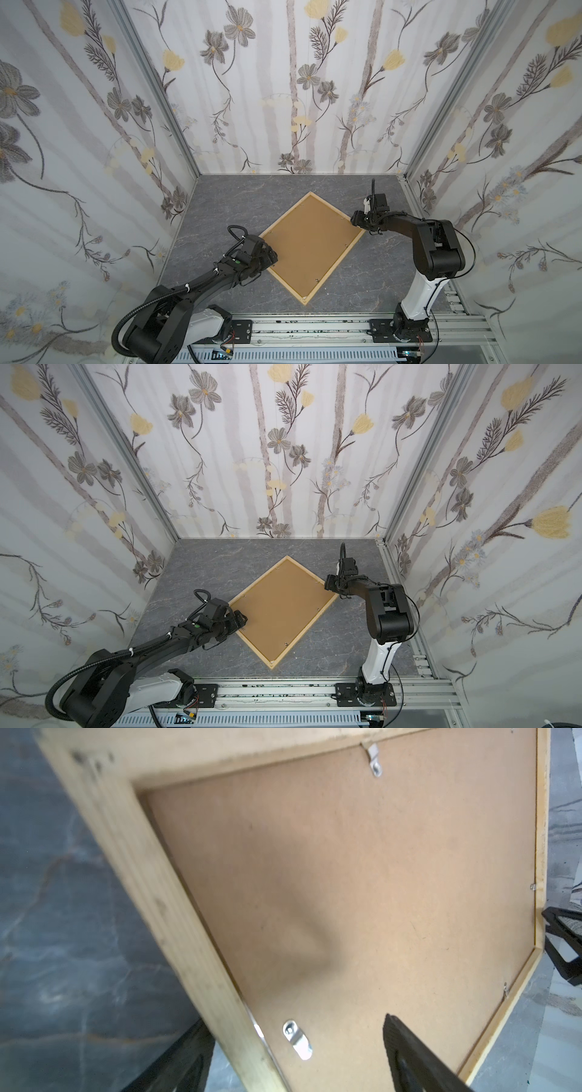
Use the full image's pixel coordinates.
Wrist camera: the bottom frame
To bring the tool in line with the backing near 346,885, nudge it right.
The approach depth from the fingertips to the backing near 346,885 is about 2.1 inches.
